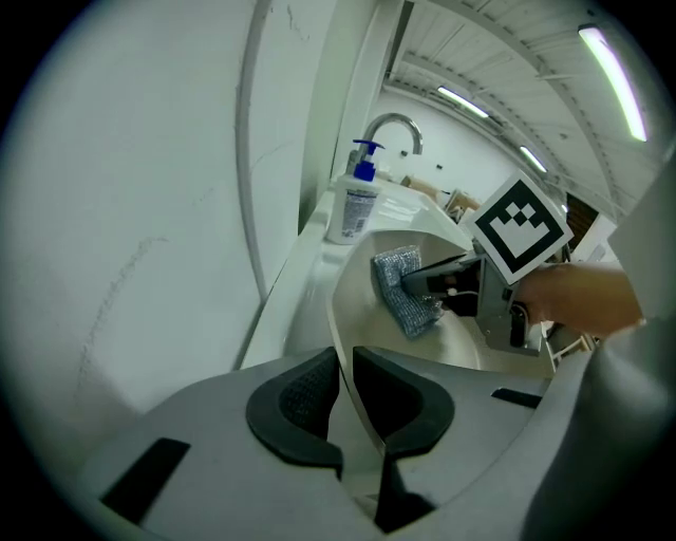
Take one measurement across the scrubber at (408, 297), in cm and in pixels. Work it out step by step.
Physical size ~ 12.2 cm
Opposite edges: (390, 250), (423, 333)
Size in pixels = sqrt((423 - 390)**2 + (333 - 250)**2) = 89 px
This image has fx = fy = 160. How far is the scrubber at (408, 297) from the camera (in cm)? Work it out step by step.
Depth = focal length * physical size / size in pixels = 160 * 12.2 / 89 = 21.9 cm
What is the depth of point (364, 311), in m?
0.182
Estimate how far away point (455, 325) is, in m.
0.212
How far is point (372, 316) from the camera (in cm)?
18.8
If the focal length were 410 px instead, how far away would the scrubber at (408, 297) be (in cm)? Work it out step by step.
Depth = focal length * physical size / size in pixels = 410 * 12.2 / 89 = 56.2 cm
